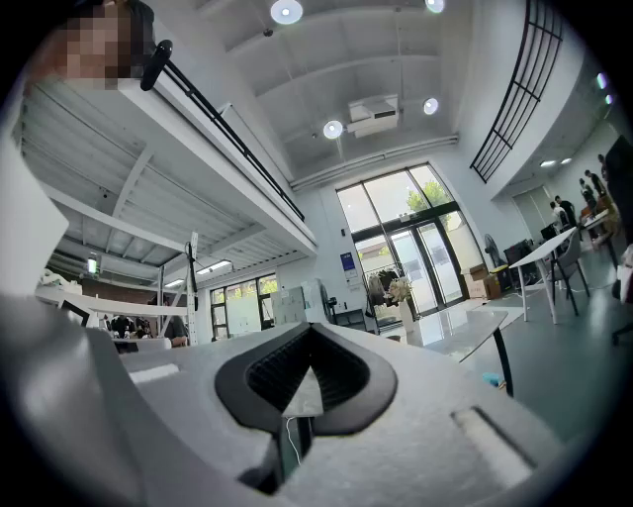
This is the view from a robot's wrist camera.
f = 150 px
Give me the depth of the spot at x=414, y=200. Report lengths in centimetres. Roughly 396.9 centimetres.
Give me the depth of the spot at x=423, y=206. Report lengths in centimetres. Roughly 383.2 centimetres.
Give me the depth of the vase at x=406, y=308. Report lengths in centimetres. Roughly 87.1 centimetres.
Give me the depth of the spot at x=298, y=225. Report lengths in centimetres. Roughly 306.3 centimetres.
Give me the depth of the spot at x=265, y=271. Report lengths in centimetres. Roughly 465.0 centimetres.
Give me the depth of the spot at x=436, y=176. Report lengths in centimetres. Roughly 387.5 centimetres.
